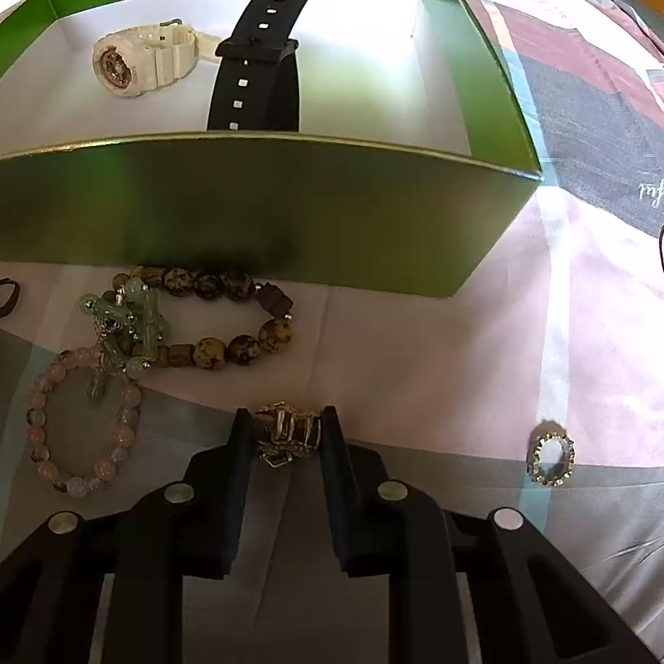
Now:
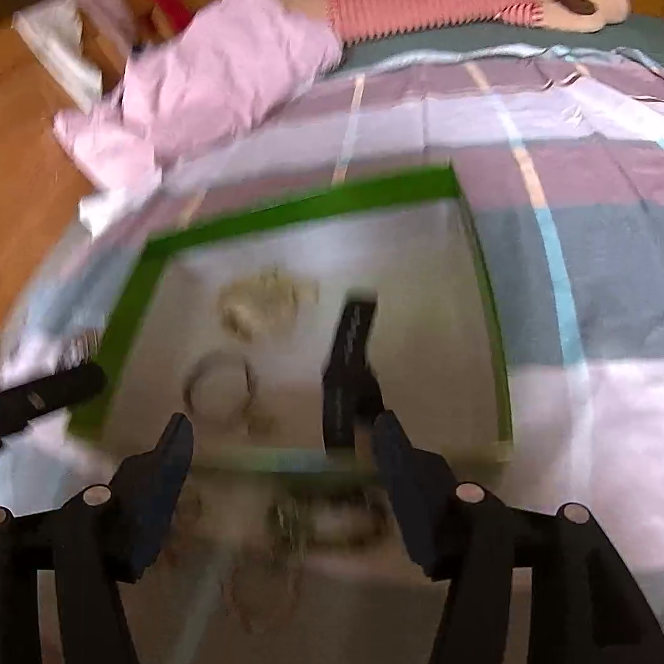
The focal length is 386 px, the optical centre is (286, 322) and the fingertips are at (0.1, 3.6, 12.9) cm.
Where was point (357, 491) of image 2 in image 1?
[238, 273]
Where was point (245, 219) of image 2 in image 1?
out of view
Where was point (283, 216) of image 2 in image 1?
out of view
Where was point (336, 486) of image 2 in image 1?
[209, 260]
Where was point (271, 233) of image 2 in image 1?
out of view
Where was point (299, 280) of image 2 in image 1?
[207, 34]
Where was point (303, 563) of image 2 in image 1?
[146, 376]
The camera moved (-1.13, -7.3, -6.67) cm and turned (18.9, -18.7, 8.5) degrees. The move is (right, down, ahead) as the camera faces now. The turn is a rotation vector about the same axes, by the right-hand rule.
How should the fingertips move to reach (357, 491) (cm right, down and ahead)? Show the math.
Match in image 1: (238, 273)
Lens distortion: too large to triangulate
Depth by eye: about 20.3 cm
Right of the camera: about 4.1 cm
Down from the camera: about 9.7 cm
Offset = (right, down, depth) - fingertips = (4.1, 9.7, 20.3) - (0.1, 3.6, 12.9) = (4.0, 6.1, 7.4) cm
Between the fingers? no
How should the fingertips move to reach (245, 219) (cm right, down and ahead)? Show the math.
Match in image 1: out of view, so can't triangulate
Depth by eye: about 31.5 cm
Right of the camera: about -3.4 cm
Down from the camera: about -8.6 cm
Offset = (right, down, depth) - fingertips = (-3.4, -8.6, 31.5) - (0.1, 3.6, 12.9) = (-3.5, -12.2, 18.6) cm
Between the fingers? no
